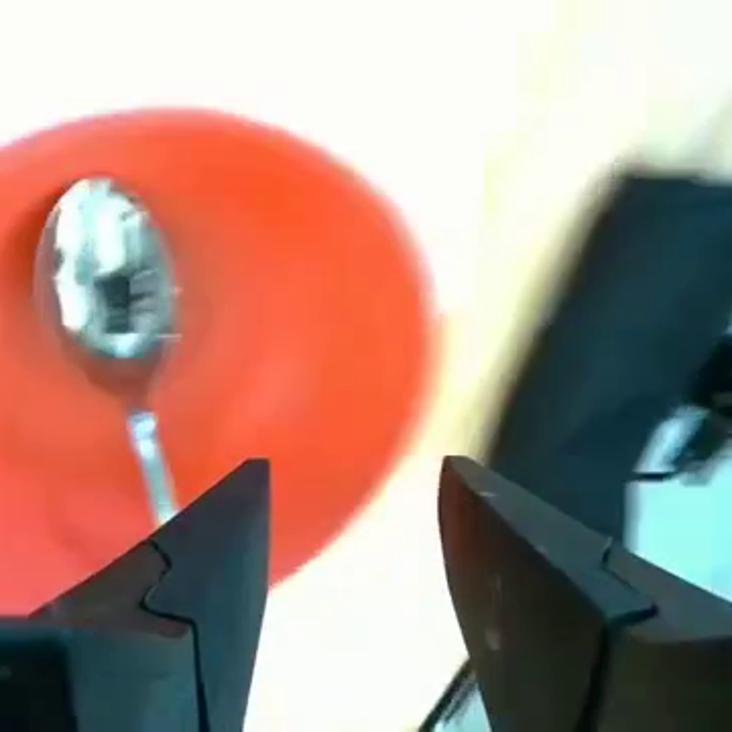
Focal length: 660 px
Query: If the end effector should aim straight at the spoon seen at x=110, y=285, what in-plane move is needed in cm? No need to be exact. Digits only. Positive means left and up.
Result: (6, 2)
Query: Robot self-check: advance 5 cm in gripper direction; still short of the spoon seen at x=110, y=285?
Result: Yes.
